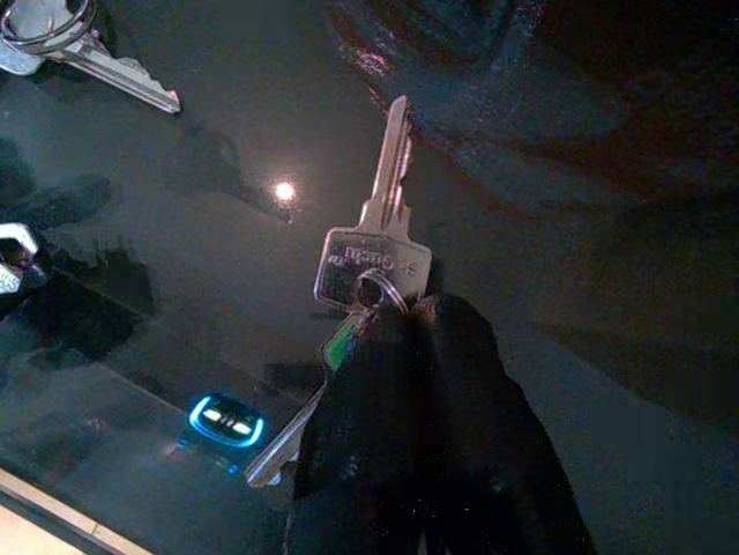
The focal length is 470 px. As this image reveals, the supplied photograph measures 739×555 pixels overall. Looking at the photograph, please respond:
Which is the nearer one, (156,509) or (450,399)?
(450,399)

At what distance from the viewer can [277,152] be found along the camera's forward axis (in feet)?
0.44

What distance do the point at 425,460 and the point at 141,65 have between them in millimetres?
138

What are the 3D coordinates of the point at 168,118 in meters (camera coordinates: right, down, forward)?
(-0.061, -0.047, 0.140)

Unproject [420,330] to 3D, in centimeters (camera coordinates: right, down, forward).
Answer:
(0.9, 1.0, 8.4)

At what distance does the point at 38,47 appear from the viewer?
0.13 metres

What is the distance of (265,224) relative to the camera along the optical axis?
13.4 centimetres

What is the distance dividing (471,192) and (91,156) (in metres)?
0.11

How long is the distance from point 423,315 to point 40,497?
0.396ft

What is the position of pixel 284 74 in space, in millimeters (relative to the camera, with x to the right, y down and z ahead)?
(-25, -58, 136)

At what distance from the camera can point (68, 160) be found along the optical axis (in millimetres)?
142

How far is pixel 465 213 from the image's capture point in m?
0.13

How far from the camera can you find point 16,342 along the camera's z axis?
13.6 cm

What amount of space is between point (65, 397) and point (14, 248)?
0.146 ft

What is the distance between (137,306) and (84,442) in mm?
41

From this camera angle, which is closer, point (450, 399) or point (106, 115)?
point (450, 399)

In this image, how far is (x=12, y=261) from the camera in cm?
11.8

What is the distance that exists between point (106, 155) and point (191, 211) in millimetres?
33

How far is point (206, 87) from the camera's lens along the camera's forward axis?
139 millimetres

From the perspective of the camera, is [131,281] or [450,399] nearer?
[450,399]

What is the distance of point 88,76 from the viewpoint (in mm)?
142
